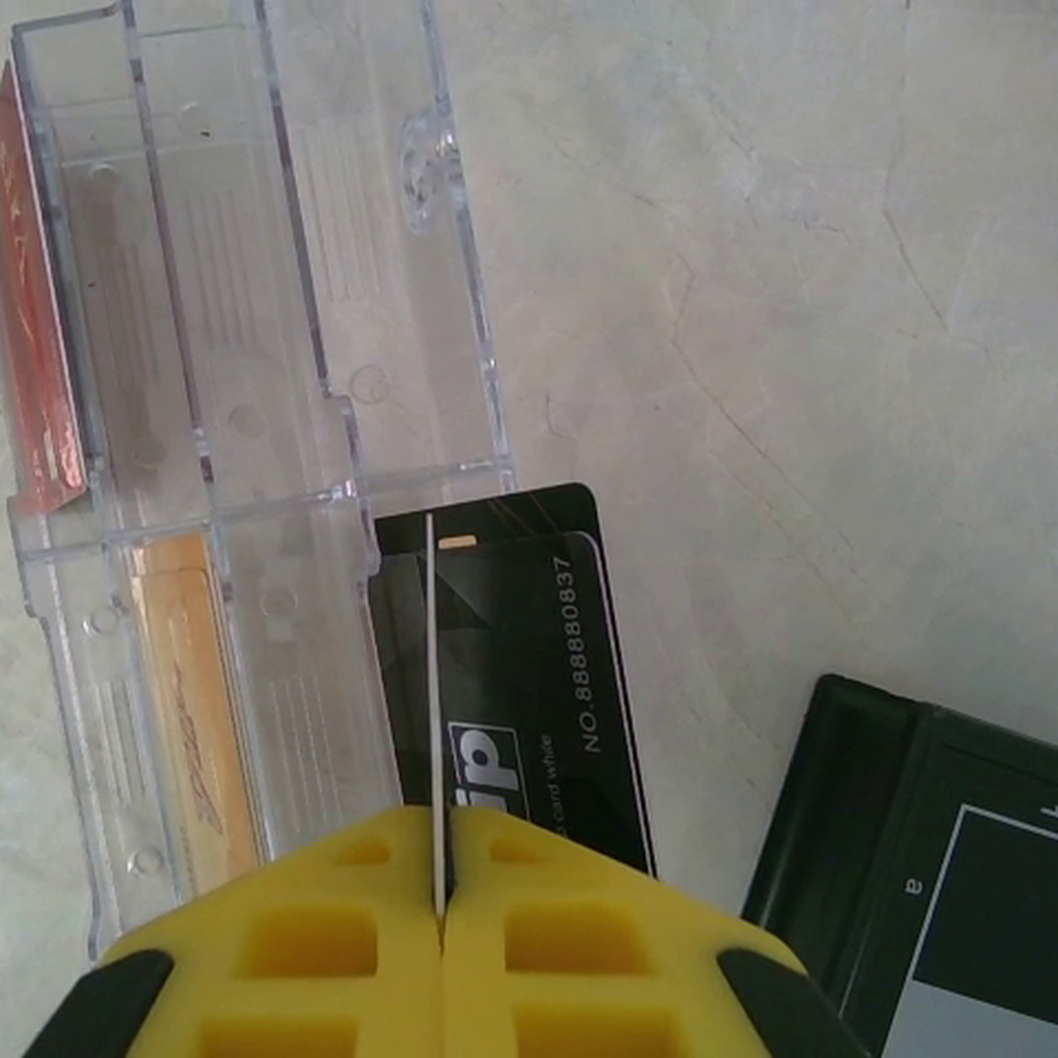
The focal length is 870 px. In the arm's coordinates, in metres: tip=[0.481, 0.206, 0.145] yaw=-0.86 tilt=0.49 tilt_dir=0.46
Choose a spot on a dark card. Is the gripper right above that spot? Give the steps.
Dark card: at (538, 640)
Going straight down, the gripper lands at: (374, 680)
Error right in the picture ≈ 0.018 m
Error up in the picture ≈ 0.020 m
Picture right, in the arm's axes = (cos(yaw), sin(yaw)) = (cos(-0.86), sin(-0.86)) = (0.652, -0.758)
Picture up, in the arm's axes = (-sin(yaw), cos(yaw)) = (0.758, 0.652)
Move = error right · picture right + error up · picture up = 0.018 · (0.652, -0.758) + 0.020 · (0.758, 0.652) = (0.027, -0.001) m
New position = tip + move = (0.481, 0.206) + (0.027, -0.001) = (0.508, 0.205) m
Length of the move = √(0.027² + (-0.001)²) = 0.027 m
Lined up (within 0.02 m)? 0.027 ≥ 0.02, so no
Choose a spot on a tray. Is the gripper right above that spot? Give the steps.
Tray: at (263, 287)
Going straight down, the gripper lands at: (374, 680)
Error right in the picture ≈ -0.026 m
Error up in the picture ≈ 0.098 m
Picture right, in the arm's axes = (cos(yaw), sin(yaw)) = (cos(-0.86), sin(-0.86)) = (0.652, -0.758)
Picture up, in the arm's axes = (-sin(yaw), cos(yaw)) = (0.758, 0.652)
Move = error right · picture right + error up · picture up = -0.026 · (0.652, -0.758) + 0.098 · (0.758, 0.652) = (0.057, 0.084) m
New position = tip + move = (0.481, 0.206) + (0.057, 0.084) = (0.538, 0.290) m
Length of the move = √(0.057² + 0.084²) = 0.102 m
Lined up (within 0.02 m)? 0.102 ≥ 0.02, so no
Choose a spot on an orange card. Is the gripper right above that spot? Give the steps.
Orange card: at (186, 706)
Going straight down, the gripper lands at: (374, 680)
Error right in the picture ≈ -0.046 m
Error up in the picture ≈ -0.006 m
Picture right, in the arm's axes = (cos(yaw), sin(yaw)) = (cos(-0.86), sin(-0.86)) = (0.652, -0.758)
Picture up, in the arm's axes = (-sin(yaw), cos(yaw)) = (0.758, 0.652)
Move = error right · picture right + error up · picture up = -0.046 · (0.652, -0.758) + (-0.006) · (0.758, 0.652) = (-0.035, 0.031) m
New position = tip + move = (0.481, 0.206) + (-0.035, 0.031) = (0.446, 0.237) m
Length of the move = √((-0.035)² + 0.031²) = 0.047 m
Lined up (within 0.02 m)? 0.047 ≥ 0.02, so no
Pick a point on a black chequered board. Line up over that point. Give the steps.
Black chequered board: at (990, 882)
Going straight down, the gripper lands at: (374, 680)
Error right in the picture ≈ 0.134 m
Error up in the picture ≈ -0.043 m
Picture right, in the arm's axes = (cos(yaw), sin(yaw)) = (cos(-0.86), sin(-0.86)) = (0.652, -0.758)
Picture up, in the arm's axes = (-sin(yaw), cos(yaw)) = (0.758, 0.652)
Move = error right · picture right + error up · picture up = 0.134 · (0.652, -0.758) + (-0.043) · (0.758, 0.652) = (0.055, -0.130) m
New position = tip + move = (0.481, 0.206) + (0.055, -0.130) = (0.536, 0.076) m
Length of the move = √(0.055² + (-0.130)²) = 0.141 m
Already lined up (within 0.02 m)? 0.141 ≥ 0.02, so no
